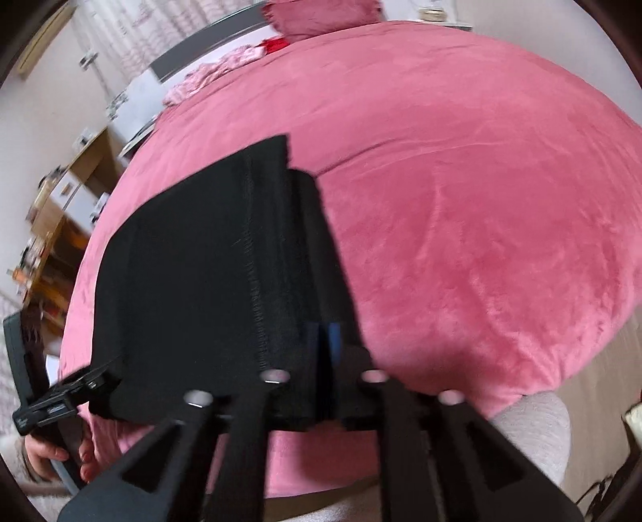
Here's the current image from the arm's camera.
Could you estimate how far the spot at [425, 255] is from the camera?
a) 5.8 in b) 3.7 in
a) 5.8 in
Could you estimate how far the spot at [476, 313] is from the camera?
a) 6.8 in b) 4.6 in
b) 4.6 in
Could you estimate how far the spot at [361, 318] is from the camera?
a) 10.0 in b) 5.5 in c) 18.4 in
b) 5.5 in
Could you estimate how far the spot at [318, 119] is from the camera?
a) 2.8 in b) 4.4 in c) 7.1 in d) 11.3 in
d) 11.3 in
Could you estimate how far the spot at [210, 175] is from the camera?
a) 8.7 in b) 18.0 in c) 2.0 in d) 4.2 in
a) 8.7 in
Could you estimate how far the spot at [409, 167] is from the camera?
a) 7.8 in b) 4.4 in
a) 7.8 in
